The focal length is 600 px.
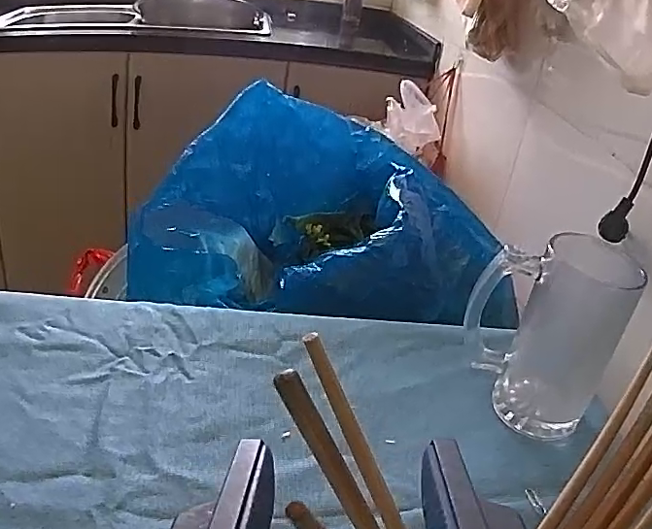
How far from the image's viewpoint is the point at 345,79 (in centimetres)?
135.1

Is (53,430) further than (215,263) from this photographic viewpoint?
No

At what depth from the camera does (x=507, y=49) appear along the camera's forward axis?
0.95m

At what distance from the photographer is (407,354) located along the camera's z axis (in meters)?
0.51

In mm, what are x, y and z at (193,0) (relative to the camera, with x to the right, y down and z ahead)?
(-327, -651, 1340)

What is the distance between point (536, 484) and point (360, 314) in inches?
10.14

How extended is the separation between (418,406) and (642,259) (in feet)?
1.12

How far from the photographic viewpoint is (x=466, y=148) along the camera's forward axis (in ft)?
3.72

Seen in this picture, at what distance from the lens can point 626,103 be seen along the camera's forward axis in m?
0.64

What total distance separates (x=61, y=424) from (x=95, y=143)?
1114 mm

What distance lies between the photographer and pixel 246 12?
1.40 metres

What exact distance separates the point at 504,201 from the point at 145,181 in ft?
2.87

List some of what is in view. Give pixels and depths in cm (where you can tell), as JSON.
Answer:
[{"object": "glass mug", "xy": [565, 333]}, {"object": "blue plastic bag", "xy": [297, 207], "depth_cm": 78.3}]

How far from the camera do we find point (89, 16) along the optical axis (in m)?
1.36

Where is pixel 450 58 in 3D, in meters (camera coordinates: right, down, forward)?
(0.274, -0.465, 1.263)

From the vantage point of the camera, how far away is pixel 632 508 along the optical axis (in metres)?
0.20

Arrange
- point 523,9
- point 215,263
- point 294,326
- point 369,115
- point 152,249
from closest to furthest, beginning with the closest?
point 294,326 → point 152,249 → point 215,263 → point 523,9 → point 369,115

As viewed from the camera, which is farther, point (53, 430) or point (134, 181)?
point (134, 181)
